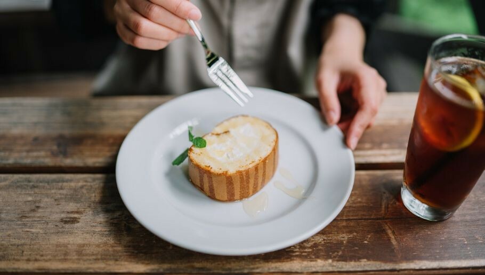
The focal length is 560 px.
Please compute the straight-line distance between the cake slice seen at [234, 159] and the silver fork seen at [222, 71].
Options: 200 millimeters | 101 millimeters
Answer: 101 millimeters
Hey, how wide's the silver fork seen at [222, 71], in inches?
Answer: 0.9 inches
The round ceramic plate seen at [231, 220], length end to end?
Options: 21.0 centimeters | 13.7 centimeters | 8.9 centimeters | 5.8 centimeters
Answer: 21.0 centimeters
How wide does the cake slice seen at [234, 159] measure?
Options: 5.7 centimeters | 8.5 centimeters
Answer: 8.5 centimeters
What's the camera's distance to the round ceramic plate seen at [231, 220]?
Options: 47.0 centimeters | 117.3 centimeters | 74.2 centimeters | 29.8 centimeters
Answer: 47.0 centimeters
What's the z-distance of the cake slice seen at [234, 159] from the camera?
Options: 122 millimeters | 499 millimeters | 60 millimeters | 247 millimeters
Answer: 499 millimeters
